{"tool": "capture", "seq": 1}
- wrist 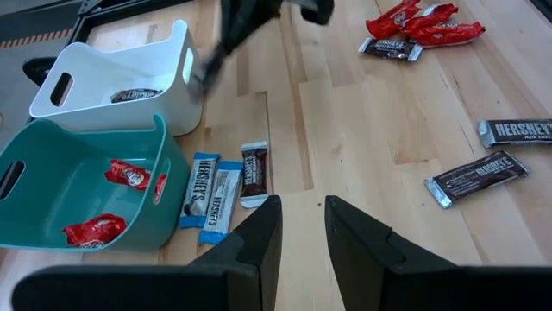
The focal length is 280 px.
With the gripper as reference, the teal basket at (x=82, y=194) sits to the left.
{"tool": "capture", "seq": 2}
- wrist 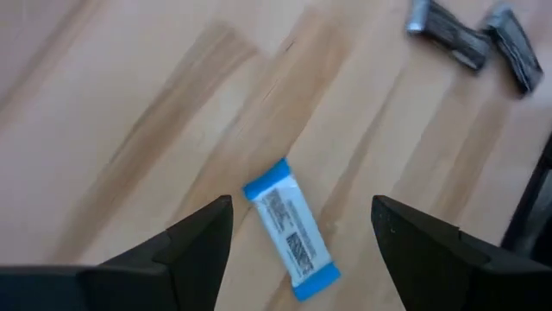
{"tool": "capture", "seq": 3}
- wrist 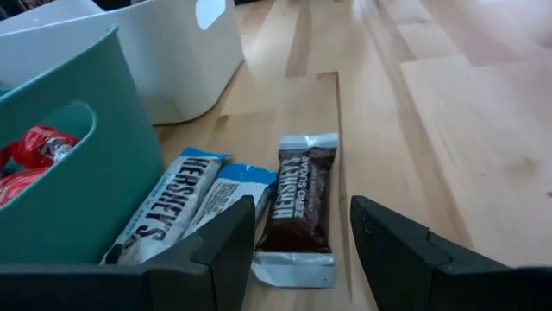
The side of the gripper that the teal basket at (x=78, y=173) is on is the left.
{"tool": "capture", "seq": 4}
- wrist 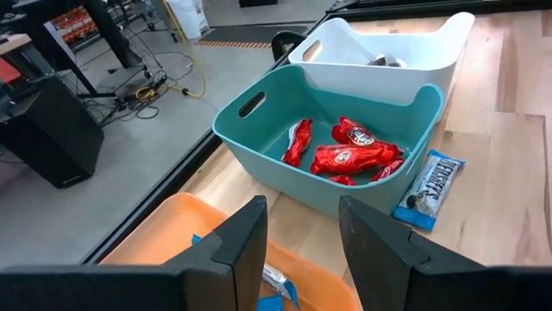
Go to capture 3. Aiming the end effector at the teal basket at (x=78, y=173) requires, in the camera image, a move up.
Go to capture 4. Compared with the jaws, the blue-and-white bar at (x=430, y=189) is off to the right.
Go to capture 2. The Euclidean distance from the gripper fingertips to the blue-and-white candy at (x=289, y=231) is 3.1 inches.
